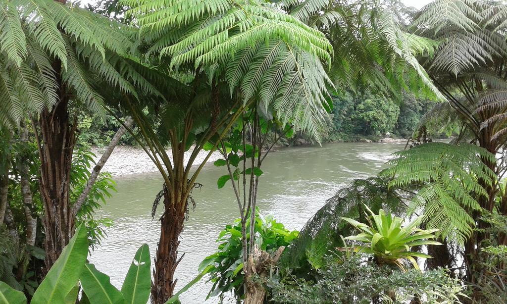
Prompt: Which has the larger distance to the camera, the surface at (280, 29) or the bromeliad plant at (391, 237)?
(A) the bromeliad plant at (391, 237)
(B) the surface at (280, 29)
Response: (A) the bromeliad plant at (391, 237)

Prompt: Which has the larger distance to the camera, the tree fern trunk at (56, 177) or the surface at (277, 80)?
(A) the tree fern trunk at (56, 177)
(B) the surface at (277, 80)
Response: (A) the tree fern trunk at (56, 177)

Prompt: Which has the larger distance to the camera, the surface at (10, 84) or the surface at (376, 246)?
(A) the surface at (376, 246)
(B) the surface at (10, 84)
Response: (A) the surface at (376, 246)

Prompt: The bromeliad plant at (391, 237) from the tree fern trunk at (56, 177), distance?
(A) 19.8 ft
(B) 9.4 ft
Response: (B) 9.4 ft

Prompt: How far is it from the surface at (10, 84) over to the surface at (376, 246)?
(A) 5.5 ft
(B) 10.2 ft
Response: (B) 10.2 ft

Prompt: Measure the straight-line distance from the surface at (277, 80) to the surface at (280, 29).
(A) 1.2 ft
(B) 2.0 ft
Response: (A) 1.2 ft

